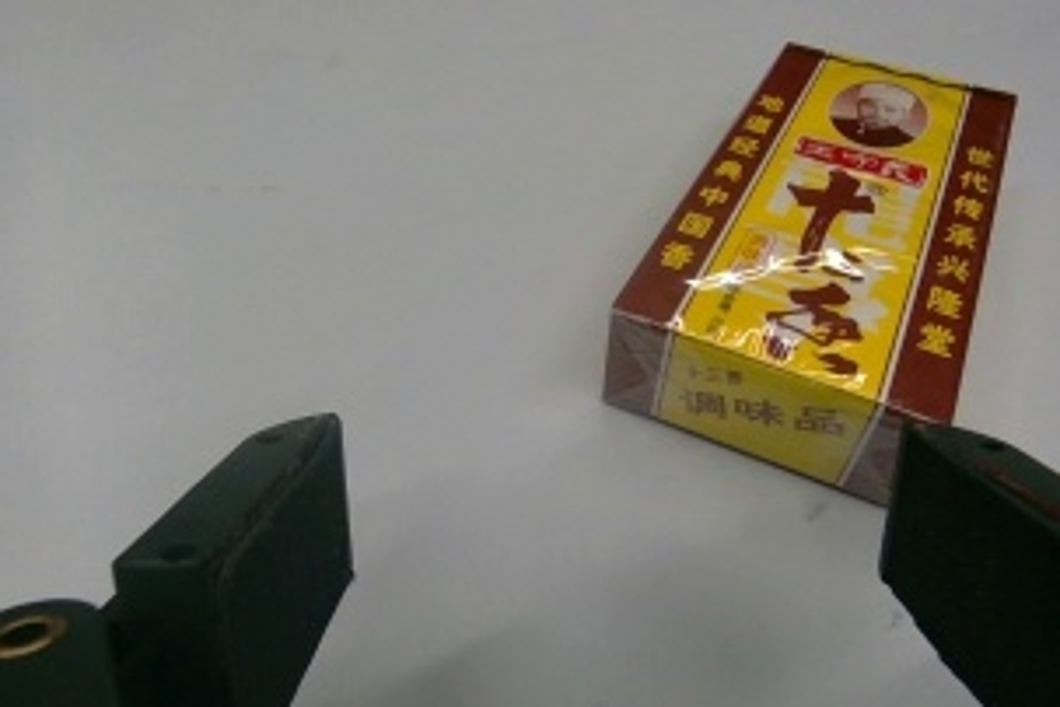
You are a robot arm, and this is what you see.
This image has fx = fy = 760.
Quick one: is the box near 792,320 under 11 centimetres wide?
yes
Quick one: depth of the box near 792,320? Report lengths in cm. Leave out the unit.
13.1
